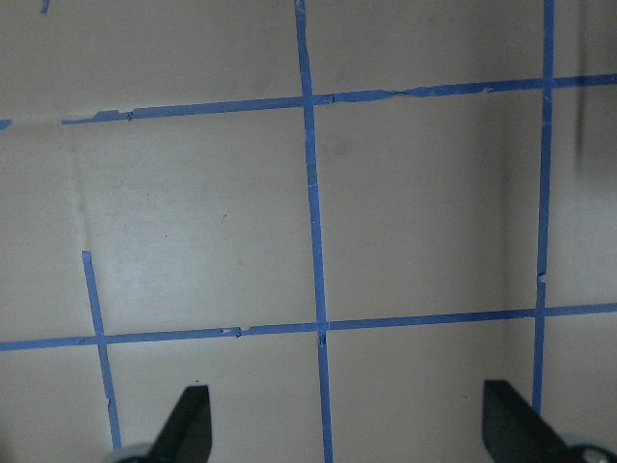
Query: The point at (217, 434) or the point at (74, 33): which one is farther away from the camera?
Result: the point at (217, 434)
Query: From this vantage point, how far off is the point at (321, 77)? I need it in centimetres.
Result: 44.3cm
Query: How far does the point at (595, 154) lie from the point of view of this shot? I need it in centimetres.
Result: 45.6cm
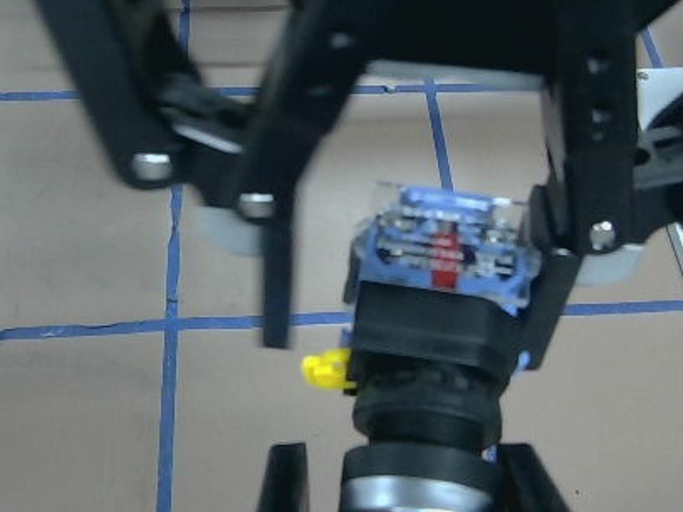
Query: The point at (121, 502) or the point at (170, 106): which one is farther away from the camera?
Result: the point at (121, 502)
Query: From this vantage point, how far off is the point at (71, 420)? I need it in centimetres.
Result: 57.8cm
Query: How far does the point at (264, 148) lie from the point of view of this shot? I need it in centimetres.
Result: 12.9cm
